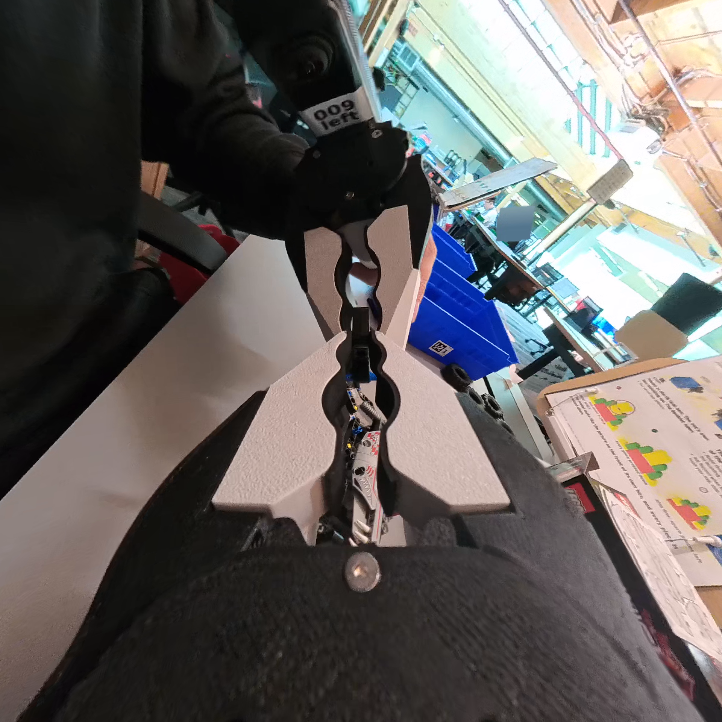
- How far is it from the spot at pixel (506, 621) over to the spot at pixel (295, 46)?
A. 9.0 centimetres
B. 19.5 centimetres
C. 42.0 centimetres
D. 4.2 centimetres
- B.
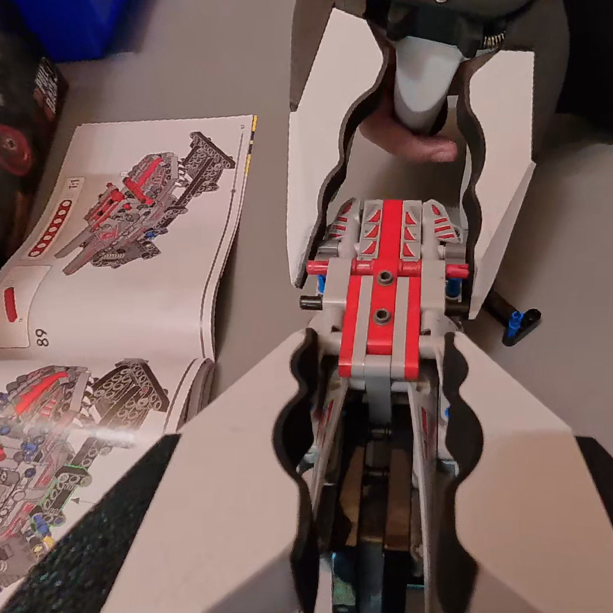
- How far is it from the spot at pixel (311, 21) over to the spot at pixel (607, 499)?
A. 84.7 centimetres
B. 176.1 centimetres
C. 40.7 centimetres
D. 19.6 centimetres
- D.
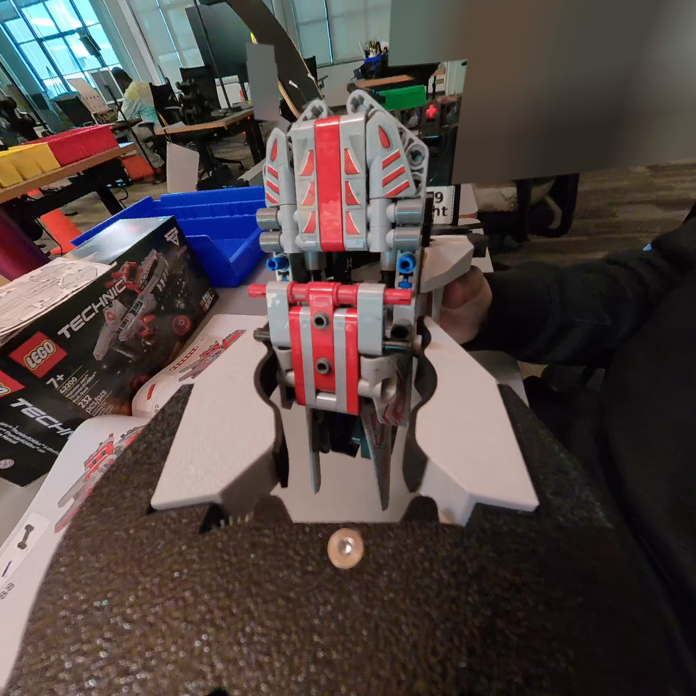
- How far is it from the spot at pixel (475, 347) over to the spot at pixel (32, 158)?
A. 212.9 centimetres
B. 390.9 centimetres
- A.
